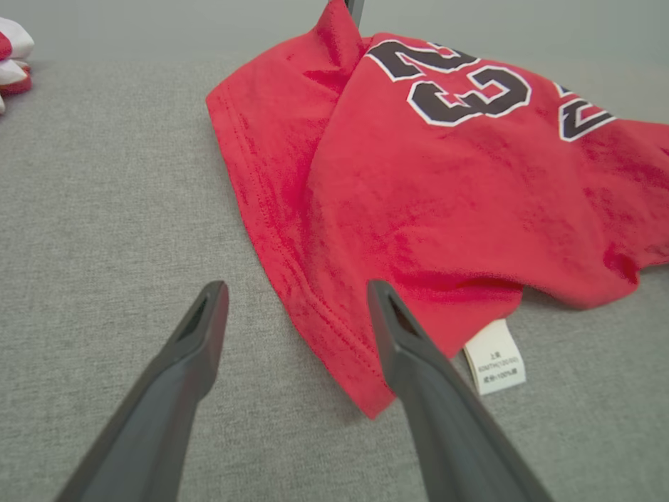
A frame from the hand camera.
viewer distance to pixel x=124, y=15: 0.549 m
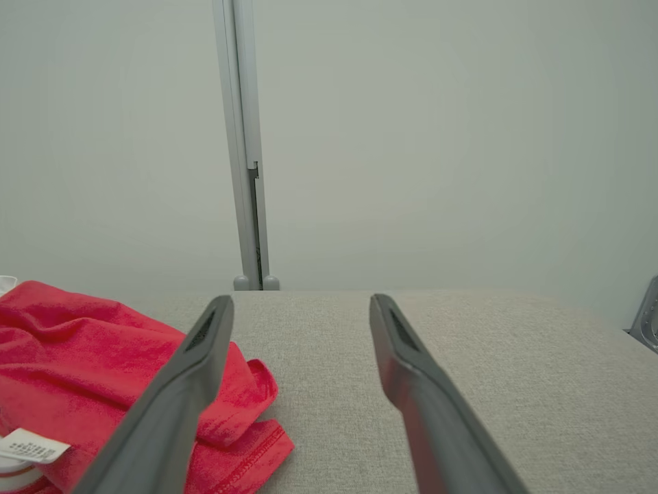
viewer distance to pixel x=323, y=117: 0.685 m
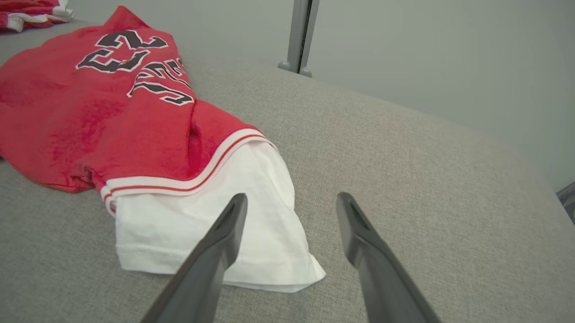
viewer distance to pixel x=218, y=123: 0.194 m
